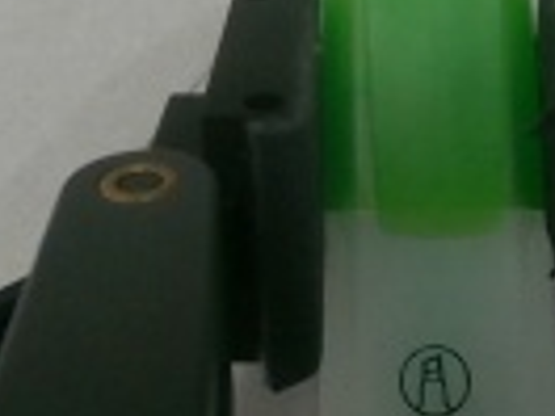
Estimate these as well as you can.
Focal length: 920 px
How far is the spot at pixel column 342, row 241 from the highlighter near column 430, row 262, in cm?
0.8 centimetres
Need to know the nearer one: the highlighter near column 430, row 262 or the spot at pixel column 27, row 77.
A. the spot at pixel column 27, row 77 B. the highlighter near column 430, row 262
B
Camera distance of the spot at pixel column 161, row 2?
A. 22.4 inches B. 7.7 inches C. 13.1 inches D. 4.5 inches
D
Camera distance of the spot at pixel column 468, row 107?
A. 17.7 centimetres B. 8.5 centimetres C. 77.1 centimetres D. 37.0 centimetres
B
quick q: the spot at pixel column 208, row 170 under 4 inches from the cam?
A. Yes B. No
A
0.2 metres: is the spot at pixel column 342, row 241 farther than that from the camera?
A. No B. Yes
A
